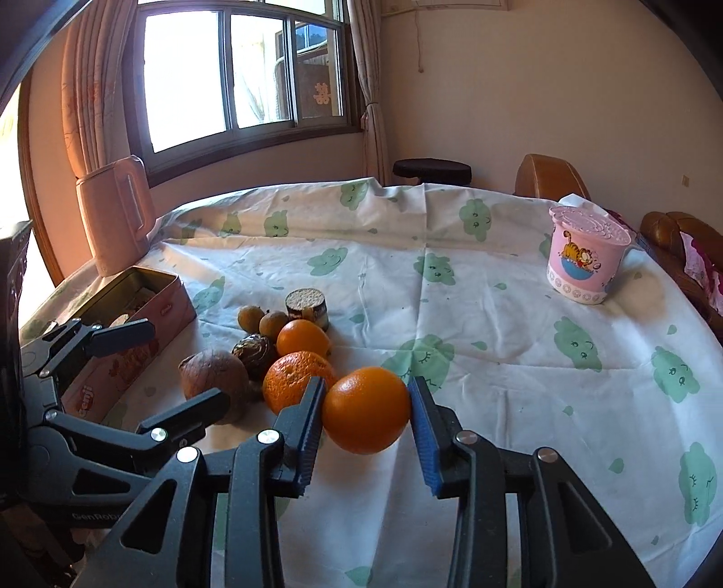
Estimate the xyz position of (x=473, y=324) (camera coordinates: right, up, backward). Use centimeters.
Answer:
(9.1, -1.0, -22.0)

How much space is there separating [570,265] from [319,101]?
7.156 ft

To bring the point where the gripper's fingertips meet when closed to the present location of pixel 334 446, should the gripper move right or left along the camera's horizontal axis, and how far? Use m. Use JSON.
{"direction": "left", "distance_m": 0.019}

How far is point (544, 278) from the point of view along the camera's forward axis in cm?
27.5

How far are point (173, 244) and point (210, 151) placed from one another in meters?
1.042

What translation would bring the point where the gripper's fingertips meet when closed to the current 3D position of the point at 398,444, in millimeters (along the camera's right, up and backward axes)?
(18, -39, -15)

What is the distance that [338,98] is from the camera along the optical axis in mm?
1766

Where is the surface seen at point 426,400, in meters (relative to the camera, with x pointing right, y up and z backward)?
(0.023, -0.033, -0.097)

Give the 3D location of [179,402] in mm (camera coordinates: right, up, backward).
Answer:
(-142, -70, -170)

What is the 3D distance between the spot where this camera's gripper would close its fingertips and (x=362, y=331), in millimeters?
96

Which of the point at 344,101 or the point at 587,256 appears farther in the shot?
the point at 344,101

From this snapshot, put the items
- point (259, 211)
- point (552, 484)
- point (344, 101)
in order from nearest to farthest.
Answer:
point (552, 484)
point (259, 211)
point (344, 101)

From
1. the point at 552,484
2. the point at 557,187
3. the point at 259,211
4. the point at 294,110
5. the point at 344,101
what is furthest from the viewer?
the point at 344,101

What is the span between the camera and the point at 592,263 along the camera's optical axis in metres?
0.205

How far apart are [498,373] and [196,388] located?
198mm

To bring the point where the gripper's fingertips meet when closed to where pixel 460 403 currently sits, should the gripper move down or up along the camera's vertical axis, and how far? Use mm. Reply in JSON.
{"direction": "down", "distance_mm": 22}

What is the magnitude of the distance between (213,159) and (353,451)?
149.6 centimetres

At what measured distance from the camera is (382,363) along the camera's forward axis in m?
0.194

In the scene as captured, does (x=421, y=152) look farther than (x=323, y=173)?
Yes

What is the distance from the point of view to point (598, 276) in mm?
208

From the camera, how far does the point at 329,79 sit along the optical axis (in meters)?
1.635

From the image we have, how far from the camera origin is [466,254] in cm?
31.7

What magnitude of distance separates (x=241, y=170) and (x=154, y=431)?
1550 millimetres

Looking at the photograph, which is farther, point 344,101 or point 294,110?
point 344,101

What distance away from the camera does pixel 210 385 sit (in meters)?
0.137

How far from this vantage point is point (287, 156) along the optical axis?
149.7 centimetres

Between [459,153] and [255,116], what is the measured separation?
5.344 ft
